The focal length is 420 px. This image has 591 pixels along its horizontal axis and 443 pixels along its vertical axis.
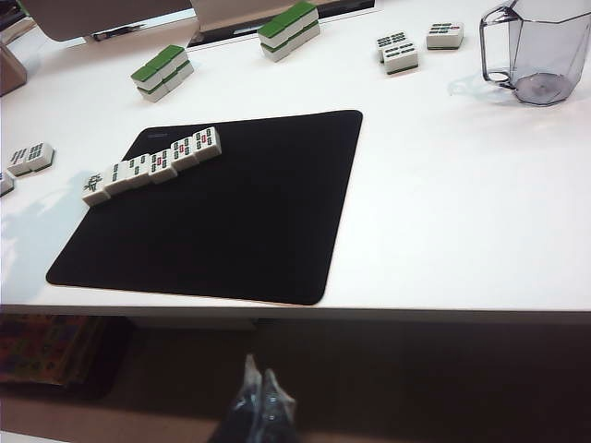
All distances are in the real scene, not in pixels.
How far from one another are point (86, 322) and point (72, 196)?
0.718 metres

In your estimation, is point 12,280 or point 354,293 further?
point 12,280

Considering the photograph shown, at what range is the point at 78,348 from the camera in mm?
1174

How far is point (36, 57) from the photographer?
1.069 metres

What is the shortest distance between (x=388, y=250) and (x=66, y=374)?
3.581 ft

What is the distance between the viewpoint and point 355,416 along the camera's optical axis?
1.044 meters

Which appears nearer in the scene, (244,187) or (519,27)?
(519,27)

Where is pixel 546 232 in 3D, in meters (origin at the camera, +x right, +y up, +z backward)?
(0.217, -0.011, -0.374)

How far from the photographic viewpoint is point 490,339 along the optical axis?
1.074 metres

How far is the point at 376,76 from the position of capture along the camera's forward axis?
598mm

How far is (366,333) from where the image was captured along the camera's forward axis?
1.169 m

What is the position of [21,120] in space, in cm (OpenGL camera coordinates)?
(-56.5, 20.2, -85.2)

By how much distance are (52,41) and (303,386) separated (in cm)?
113.9

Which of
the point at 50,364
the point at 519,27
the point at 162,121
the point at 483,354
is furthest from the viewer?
the point at 50,364

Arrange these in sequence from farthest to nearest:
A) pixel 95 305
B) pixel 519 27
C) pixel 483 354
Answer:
pixel 483 354 → pixel 95 305 → pixel 519 27

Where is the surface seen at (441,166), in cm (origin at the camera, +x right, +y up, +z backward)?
(15.3, 5.8, -45.6)

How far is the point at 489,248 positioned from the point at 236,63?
0.552 metres

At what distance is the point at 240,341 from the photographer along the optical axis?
126.3 cm

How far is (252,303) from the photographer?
0.417 m

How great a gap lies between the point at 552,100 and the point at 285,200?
31.4 centimetres

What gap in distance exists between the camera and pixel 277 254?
1.452 feet

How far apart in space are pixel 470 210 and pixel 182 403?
106.5 cm

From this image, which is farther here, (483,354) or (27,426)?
(27,426)
